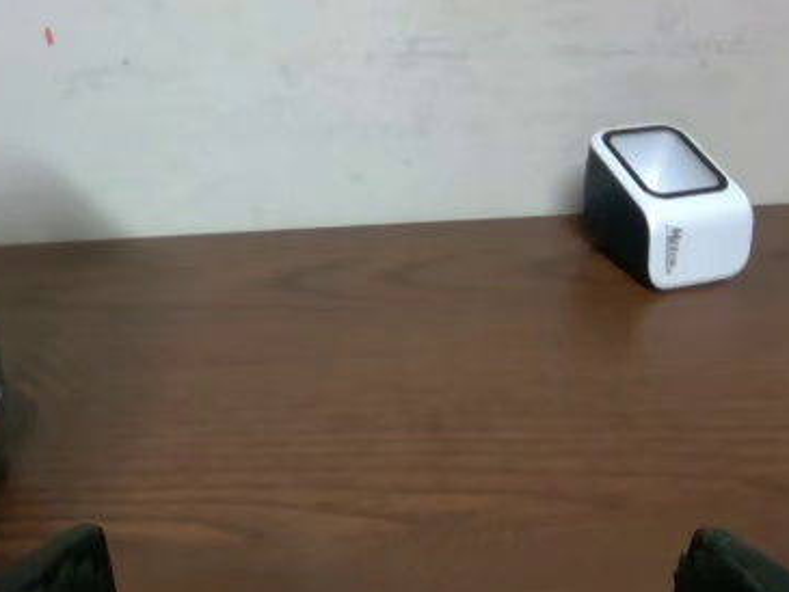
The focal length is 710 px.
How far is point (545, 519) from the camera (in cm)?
32.5
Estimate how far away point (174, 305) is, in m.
0.51
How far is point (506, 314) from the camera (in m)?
0.49
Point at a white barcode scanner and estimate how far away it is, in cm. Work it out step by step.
Location: (666, 206)
Edge pixels: (584, 207), (751, 207)
Size in pixels = 751 - 584 = 167 px
Real size ≈ 12.4 cm
Distance = focal length × real size / size in pixels = 710 × 12.4 / 167 = 52.7 cm
